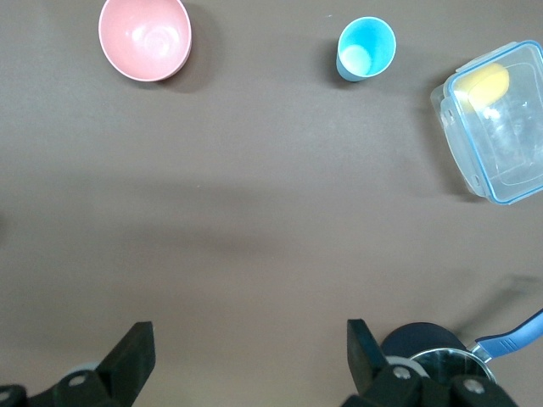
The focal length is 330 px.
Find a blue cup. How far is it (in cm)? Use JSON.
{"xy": [366, 46], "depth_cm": 49.7}
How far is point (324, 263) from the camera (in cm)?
57.0
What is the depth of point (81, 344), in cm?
61.6
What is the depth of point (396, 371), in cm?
10.4
